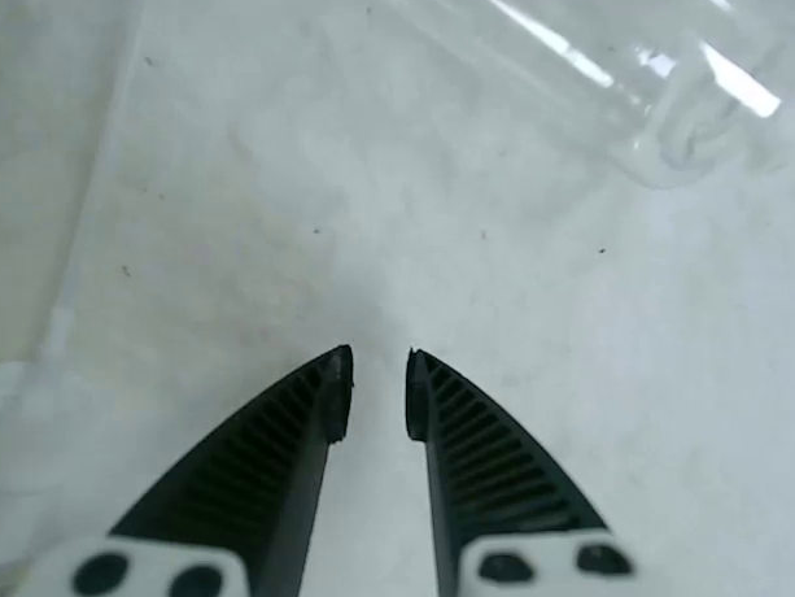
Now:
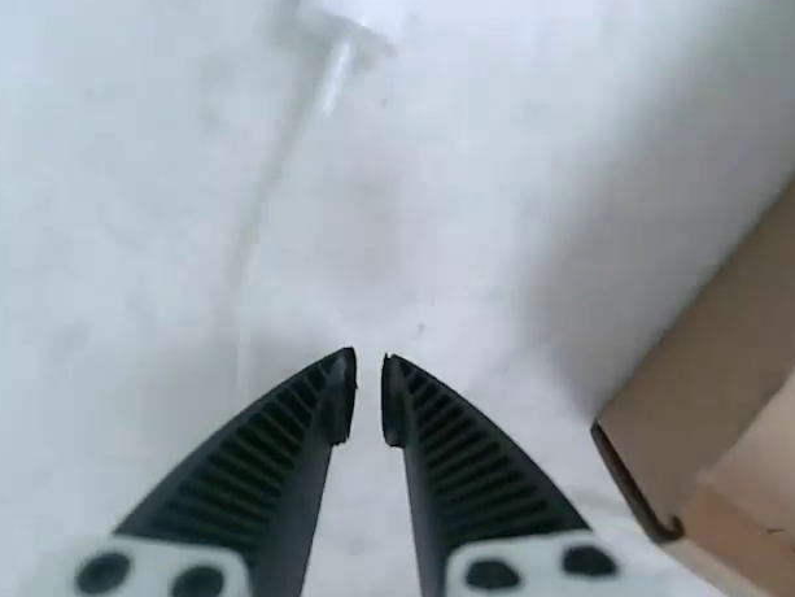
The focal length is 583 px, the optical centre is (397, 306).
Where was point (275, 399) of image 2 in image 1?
on the gripper
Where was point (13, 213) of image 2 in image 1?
out of view
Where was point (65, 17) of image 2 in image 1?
out of view
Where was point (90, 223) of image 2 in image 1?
out of view
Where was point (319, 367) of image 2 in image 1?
on the gripper
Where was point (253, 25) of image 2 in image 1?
out of view
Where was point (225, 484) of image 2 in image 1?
on the gripper
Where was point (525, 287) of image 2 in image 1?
out of view
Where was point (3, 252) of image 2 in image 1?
out of view
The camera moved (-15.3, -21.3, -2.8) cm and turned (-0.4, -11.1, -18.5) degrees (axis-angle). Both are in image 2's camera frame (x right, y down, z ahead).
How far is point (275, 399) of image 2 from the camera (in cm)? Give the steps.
Match in image 1: it moves with the camera, so can't triangulate
Depth: about 11.6 cm
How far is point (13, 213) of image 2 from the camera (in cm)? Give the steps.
Match in image 1: out of view, so can't triangulate
Depth: about 17.5 cm
